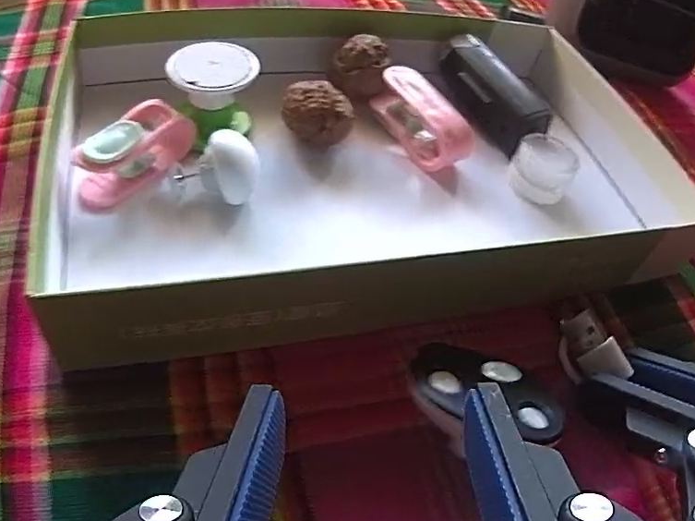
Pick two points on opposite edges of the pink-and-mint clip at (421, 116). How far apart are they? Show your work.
Physical size ≈ 2.6 cm
Edge pixels: (396, 141), (442, 97)
Size in the image = √((442 - 396)² + (141 - 97)²) = 64 px
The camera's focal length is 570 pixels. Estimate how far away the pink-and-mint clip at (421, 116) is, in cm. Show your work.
Depth = focal length × physical size / size in the image = 570 × 2.6 / 64 = 23.2 cm
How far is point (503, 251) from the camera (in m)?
0.159
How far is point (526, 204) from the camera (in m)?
0.231
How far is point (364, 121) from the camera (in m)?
0.242
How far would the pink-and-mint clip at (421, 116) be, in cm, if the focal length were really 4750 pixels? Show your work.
Depth = focal length × physical size / size in the image = 4750 × 2.6 / 64 = 193.0 cm
